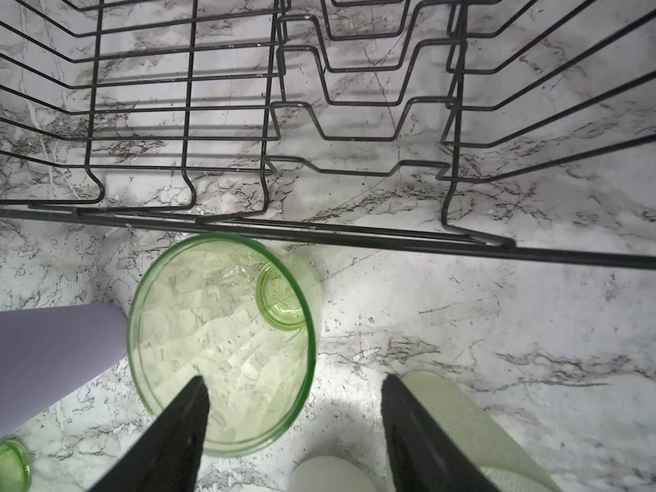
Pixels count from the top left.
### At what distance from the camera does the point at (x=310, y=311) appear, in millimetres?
108 mm.

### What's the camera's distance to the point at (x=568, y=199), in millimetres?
229 mm.

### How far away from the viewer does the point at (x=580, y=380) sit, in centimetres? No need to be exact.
23 cm.

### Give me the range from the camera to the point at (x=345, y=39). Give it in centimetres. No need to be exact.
24 cm.

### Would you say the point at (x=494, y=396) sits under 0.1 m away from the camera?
No.

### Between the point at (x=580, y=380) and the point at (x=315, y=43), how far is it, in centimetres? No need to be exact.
33 cm.

